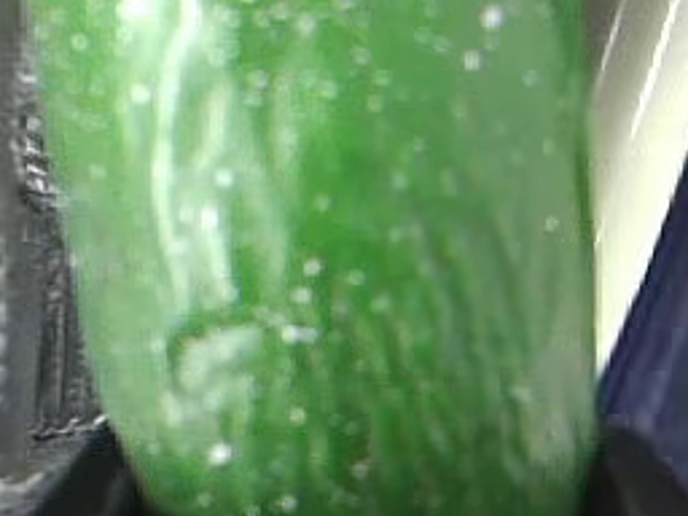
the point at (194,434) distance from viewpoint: 9 centimeters
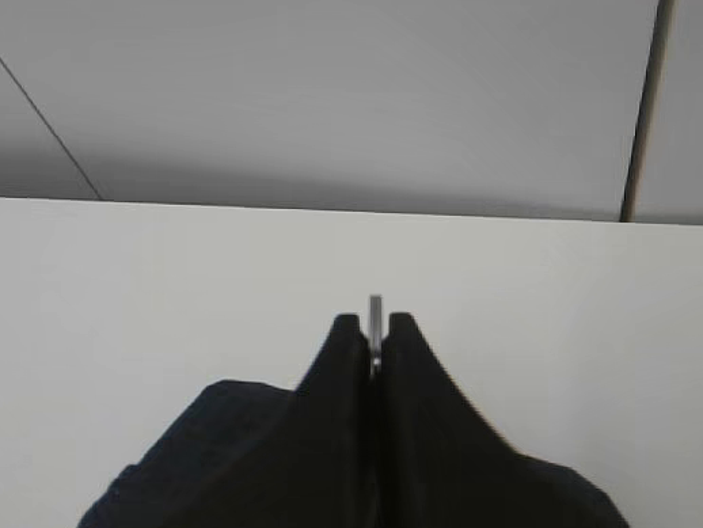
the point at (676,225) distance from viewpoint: 39 centimeters
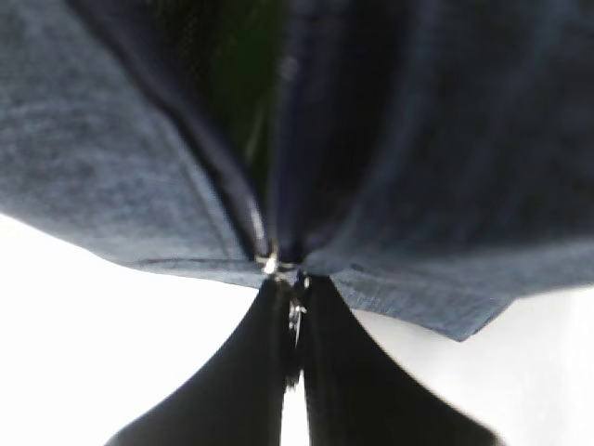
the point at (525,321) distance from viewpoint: 17 centimeters
